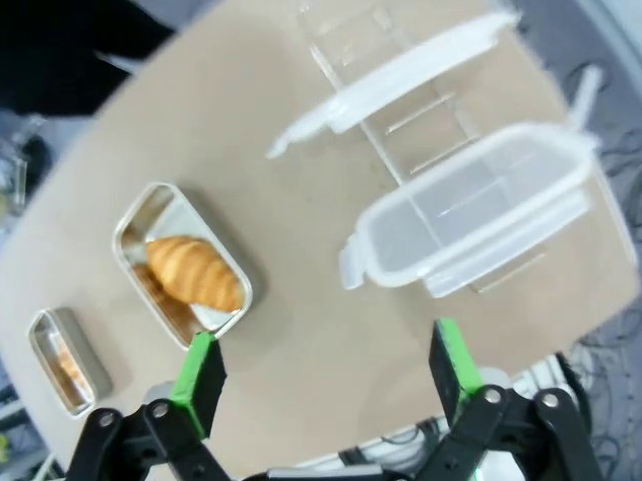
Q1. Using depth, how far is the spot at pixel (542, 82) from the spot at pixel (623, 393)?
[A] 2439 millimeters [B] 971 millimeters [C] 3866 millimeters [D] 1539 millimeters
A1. [D]

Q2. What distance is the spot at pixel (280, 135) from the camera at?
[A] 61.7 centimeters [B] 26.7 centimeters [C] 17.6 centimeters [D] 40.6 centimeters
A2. [D]

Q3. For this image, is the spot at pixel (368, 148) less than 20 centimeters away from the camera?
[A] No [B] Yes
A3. [A]

